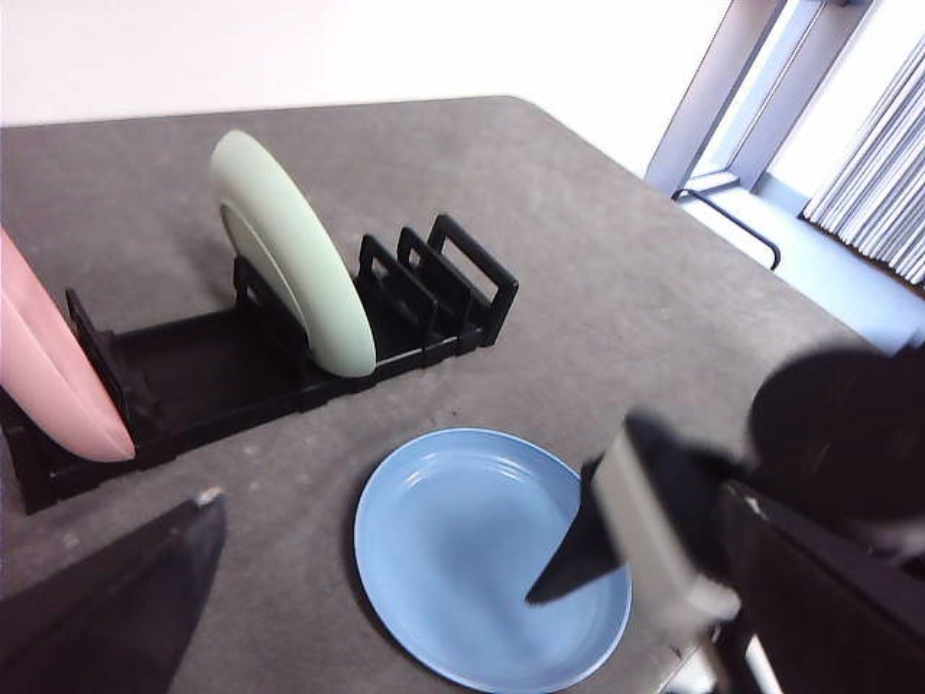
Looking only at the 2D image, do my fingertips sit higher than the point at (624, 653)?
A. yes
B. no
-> A.
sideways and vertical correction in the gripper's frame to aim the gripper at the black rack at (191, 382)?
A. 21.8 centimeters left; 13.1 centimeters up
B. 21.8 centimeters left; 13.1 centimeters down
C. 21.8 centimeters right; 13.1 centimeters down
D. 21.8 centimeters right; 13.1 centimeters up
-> B.
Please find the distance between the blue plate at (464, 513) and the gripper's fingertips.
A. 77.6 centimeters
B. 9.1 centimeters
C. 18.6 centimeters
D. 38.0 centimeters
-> D.
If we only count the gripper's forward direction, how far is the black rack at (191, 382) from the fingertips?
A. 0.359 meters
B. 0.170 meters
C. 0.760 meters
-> A.
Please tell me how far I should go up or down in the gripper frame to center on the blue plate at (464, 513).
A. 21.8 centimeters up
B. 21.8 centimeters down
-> B.
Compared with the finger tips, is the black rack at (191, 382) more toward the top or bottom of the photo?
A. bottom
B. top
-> B.
